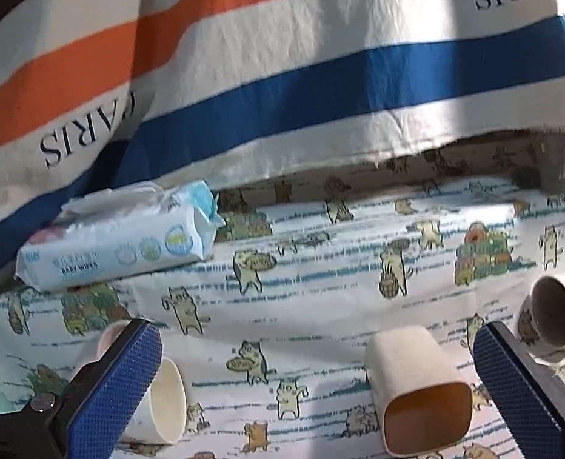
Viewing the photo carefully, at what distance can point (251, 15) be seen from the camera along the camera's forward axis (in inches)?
12.64

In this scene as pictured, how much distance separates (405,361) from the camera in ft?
0.87

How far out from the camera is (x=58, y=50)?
0.27 metres

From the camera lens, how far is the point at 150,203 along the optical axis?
343 millimetres

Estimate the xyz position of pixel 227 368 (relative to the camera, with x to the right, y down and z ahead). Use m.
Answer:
(-0.056, 0.136, 0.347)

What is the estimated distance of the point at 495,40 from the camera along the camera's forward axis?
0.33 metres

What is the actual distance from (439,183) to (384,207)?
90mm

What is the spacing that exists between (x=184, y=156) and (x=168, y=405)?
0.25 meters

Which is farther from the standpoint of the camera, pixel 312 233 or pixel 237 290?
pixel 312 233

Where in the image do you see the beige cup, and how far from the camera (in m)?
(417,401), 0.230 m

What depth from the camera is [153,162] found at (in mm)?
376

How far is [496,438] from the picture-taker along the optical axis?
22.4cm

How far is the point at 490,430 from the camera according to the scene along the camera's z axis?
235mm

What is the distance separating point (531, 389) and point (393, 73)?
1.053 feet

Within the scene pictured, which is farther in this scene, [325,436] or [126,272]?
[126,272]

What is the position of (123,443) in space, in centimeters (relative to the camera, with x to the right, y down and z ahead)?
(-15.1, 19.9, 28.4)

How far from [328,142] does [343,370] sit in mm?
231

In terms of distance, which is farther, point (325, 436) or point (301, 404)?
point (301, 404)
